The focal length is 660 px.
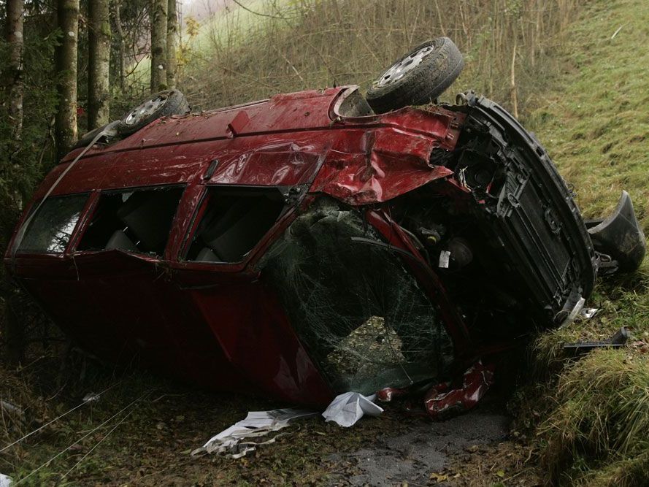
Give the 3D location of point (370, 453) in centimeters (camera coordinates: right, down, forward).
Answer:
(26, 117, 368)

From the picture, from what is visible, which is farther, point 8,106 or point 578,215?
point 8,106

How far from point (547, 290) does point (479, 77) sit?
7.44m

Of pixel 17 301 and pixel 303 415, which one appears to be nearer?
pixel 303 415

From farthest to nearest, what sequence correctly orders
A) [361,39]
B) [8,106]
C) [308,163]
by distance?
1. [361,39]
2. [8,106]
3. [308,163]

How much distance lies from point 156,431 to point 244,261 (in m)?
1.66

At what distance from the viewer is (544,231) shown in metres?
3.70

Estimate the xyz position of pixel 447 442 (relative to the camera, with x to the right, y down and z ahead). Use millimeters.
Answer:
(690, 1122, 3703)

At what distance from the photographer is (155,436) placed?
4.41 meters

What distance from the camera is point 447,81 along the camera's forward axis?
3.94 meters

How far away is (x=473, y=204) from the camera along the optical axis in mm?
3391

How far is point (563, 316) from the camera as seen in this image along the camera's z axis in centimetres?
392

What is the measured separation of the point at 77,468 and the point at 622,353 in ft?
10.1

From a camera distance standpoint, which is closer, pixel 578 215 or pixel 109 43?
pixel 578 215

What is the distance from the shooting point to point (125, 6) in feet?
41.7

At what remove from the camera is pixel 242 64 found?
13.0 m

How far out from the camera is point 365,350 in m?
4.05

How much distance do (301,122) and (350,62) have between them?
7.62m

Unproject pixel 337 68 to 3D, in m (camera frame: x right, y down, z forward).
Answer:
(0.23, -3.05, 11.51)

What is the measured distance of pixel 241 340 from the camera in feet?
13.1

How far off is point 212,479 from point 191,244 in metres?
1.36

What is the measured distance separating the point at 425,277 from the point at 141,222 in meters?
2.25

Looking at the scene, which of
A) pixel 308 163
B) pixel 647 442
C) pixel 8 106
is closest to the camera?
pixel 647 442
